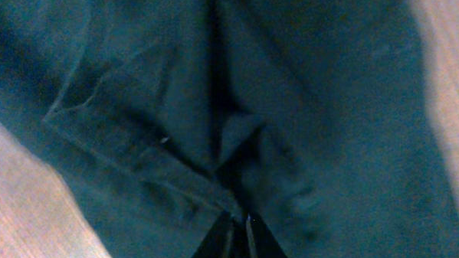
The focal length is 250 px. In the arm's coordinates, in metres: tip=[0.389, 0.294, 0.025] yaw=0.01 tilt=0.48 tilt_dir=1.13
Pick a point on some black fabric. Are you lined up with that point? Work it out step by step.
Black fabric: at (250, 112)
Where the gripper would land: (226, 205)
Gap right in the picture ≈ 0.011 m
Gap up in the picture ≈ 0.045 m
Picture right, in the arm's axes = (cos(yaw), sin(yaw)) = (cos(0.01), sin(0.01)) = (1.000, 0.010)
Picture up, in the arm's axes = (-sin(yaw), cos(yaw)) = (-0.010, 1.000)
Move = gap right × picture right + gap up × picture up = 0.011 × (1.000, 0.010) + 0.045 × (-0.010, 1.000) = (0.011, 0.045) m
Goal = tip + move = (0.389, 0.294) + (0.011, 0.045) = (0.400, 0.339) m
Distance to move = √(0.011² + 0.045²) = 0.046 m
Lined up (within 0.02 m)? 0.046 ≥ 0.02, so no
